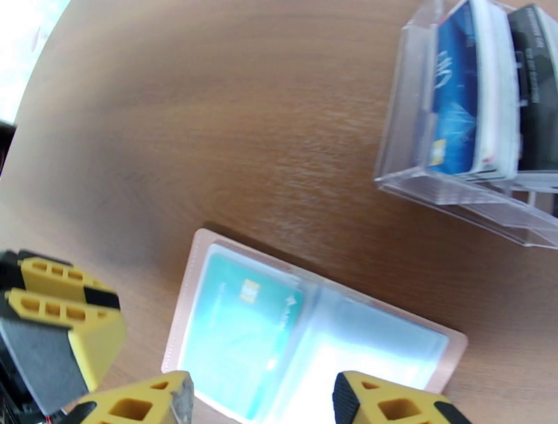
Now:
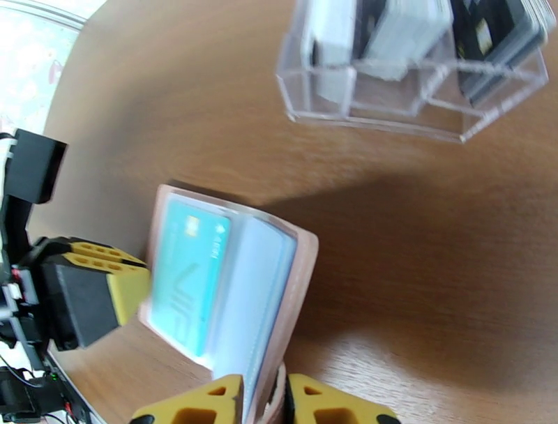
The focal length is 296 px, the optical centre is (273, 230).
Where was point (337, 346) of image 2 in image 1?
hidden
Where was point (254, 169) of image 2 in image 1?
[329, 233]
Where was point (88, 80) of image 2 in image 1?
[80, 56]
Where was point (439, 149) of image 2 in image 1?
[507, 247]
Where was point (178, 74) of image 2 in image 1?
[217, 79]
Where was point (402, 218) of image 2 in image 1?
[467, 306]
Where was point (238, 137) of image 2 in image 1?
[308, 190]
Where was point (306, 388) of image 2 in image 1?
on the gripper
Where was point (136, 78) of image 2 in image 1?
[151, 69]
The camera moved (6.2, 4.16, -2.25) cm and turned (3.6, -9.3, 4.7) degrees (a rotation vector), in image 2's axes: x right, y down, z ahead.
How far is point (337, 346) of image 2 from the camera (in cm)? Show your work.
Match in image 1: hidden, so can't triangulate
Estimated depth ≈ 13.5 cm
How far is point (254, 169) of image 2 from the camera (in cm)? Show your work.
Match in image 1: (329, 233)
Lens distortion: small
Without the rotation = (329, 233) rotated by (-3.6, 9.3, -4.7) degrees = (382, 245)
Shift in x = 382 − 254 = 128 px
Pixels from centre = 382 − 273 = 109 px
Depth = (focal length × move right − pixels from centre × move ahead) / shift = (296 × 6.2 − 109 × (-2.25)) / 128 = (1835.2 − (-245.25)) / 128 = 2080.45 / 128 = 16.3 cm
